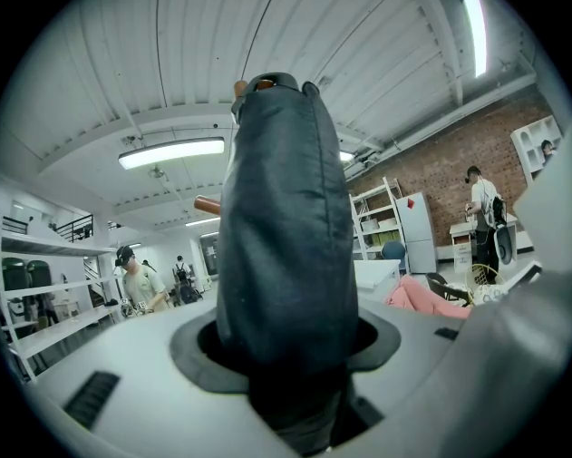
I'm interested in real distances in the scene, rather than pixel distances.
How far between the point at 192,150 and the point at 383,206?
3759 mm

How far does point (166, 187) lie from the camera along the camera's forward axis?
1935 mm

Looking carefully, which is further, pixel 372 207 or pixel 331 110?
pixel 372 207

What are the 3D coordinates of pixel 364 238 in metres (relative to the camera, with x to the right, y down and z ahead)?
(1.968, 0.228, 3.141)

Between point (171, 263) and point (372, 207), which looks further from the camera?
point (171, 263)

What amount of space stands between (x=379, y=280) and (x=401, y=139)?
2.909 meters

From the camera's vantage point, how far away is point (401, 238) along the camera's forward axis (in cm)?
214.4

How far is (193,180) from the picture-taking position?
7.074 ft

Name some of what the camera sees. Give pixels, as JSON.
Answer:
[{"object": "dark fabric", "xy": [286, 224]}]

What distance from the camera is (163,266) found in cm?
354.4

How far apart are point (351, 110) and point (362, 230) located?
8.126ft

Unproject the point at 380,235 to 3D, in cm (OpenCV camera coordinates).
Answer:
(212.3, 14.5, 273.1)

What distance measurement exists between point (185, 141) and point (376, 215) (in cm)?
392.3

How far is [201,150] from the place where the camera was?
115.7 cm

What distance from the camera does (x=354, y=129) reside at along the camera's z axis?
1.883m

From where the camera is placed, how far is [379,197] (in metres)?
2.929

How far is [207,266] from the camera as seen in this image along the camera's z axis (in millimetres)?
4686

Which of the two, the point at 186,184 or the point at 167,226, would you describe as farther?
the point at 167,226
